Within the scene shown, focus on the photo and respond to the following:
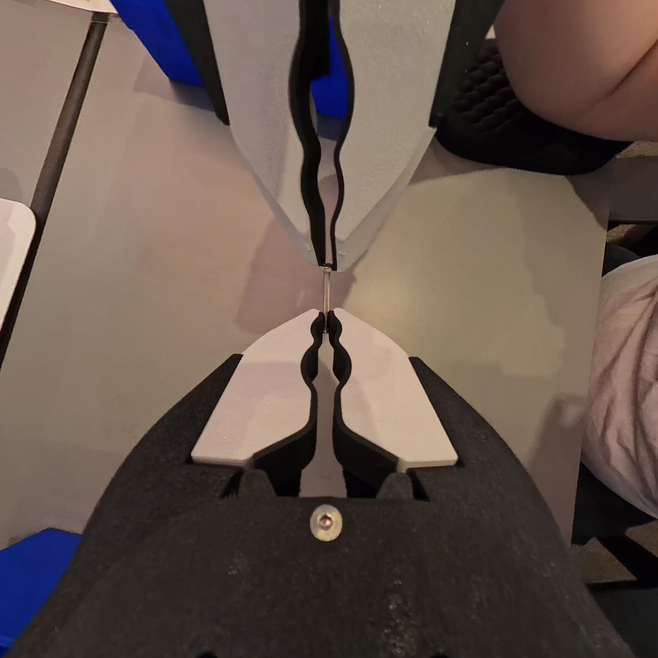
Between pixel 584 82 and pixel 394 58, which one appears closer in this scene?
pixel 394 58

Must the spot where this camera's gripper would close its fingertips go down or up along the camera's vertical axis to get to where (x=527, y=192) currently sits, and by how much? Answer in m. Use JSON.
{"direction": "up", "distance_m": 0.132}

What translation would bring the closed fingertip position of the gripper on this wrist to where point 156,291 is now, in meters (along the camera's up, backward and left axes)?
(0.031, -0.142, 0.178)

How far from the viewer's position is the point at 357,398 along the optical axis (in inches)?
3.13

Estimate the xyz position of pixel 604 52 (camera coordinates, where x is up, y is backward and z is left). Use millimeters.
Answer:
(198, -198, -198)

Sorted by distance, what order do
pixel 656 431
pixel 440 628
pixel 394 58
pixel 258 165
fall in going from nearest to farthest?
pixel 440 628
pixel 394 58
pixel 258 165
pixel 656 431

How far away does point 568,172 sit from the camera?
278 millimetres

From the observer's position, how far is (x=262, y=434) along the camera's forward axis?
69 millimetres

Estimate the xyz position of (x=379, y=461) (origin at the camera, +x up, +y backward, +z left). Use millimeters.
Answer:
(-32, -66, -12)

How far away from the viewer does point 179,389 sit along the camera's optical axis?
275 millimetres

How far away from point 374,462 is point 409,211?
0.276 m

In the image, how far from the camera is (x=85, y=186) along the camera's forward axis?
30.1 centimetres

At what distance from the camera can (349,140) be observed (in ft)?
0.260

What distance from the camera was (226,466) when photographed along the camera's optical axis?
0.062 m

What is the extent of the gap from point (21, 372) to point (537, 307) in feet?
1.719

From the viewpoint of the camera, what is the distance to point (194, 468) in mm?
62

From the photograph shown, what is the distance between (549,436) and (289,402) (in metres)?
0.292

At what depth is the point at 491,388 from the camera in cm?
26.4

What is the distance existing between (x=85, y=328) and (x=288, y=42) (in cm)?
33.0

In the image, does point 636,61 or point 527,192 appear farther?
point 527,192

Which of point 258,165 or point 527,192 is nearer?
point 258,165

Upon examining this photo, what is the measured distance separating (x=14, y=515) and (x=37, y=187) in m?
0.340

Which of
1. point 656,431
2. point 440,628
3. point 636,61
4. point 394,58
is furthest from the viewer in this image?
point 656,431

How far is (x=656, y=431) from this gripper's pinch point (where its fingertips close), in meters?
0.352

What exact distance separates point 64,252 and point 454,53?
0.388 m

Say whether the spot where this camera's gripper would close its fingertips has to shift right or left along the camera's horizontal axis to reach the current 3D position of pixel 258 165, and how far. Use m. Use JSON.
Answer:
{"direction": "left", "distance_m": 0.022}

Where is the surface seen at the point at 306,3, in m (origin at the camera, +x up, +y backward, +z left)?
(0.080, -0.068, 0.005)
